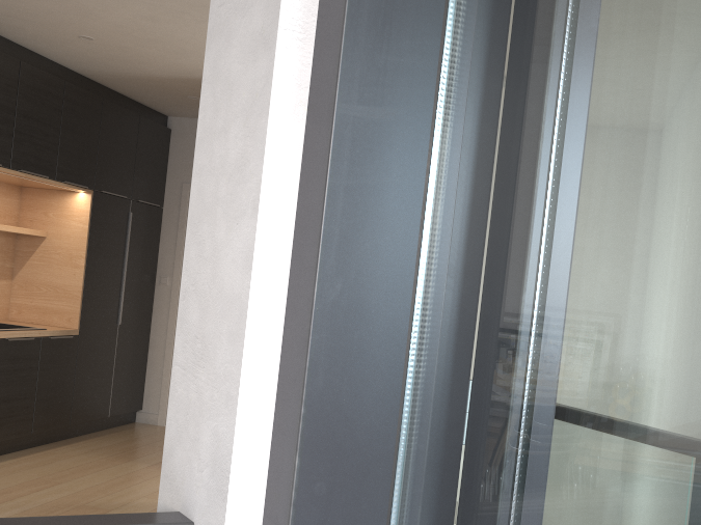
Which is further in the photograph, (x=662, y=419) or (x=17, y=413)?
(x=17, y=413)

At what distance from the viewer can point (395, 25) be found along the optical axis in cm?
97

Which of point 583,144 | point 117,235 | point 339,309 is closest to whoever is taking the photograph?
point 583,144

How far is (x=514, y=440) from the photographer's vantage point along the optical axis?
84 centimetres

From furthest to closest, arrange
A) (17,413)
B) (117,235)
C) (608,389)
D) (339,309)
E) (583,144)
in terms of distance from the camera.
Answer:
(117,235) → (17,413) → (339,309) → (583,144) → (608,389)

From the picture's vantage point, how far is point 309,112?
98 cm

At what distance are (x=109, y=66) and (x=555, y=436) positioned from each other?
19.8ft

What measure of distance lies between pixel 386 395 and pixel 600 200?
12.8 inches

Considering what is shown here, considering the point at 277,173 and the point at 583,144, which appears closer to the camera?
the point at 583,144

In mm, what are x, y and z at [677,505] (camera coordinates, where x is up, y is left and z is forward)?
(-182, -245, 679)

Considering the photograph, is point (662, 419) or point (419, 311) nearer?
point (662, 419)

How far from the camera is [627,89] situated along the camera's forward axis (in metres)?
0.77

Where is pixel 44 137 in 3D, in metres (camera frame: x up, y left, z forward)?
(0.84, 2.06, 6.26)

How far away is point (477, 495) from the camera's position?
0.87 metres

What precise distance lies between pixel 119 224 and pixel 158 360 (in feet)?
4.43

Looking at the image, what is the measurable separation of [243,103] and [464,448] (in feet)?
1.45

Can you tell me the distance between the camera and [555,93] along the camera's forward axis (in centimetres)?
85

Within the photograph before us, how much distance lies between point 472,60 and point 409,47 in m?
0.07

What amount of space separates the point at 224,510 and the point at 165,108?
7.10m

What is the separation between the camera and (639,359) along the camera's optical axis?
727 millimetres

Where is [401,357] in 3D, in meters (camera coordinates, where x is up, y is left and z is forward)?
(-0.10, -0.05, 0.99)

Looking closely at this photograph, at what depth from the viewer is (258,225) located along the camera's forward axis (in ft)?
3.15

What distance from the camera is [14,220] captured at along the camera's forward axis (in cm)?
700
